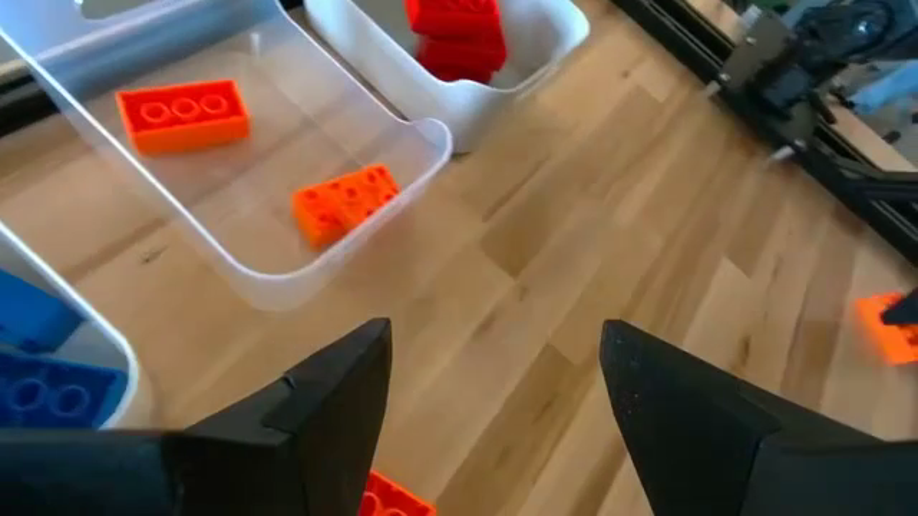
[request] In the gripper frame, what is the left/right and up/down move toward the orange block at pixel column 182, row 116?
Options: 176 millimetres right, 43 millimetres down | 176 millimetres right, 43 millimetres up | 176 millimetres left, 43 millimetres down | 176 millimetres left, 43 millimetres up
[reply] 176 millimetres left, 43 millimetres up
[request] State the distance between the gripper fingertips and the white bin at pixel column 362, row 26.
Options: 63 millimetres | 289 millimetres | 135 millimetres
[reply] 289 millimetres
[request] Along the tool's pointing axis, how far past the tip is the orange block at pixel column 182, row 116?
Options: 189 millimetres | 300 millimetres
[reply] 189 millimetres
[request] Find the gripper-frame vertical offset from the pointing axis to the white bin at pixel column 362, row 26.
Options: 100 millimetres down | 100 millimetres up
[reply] 100 millimetres up
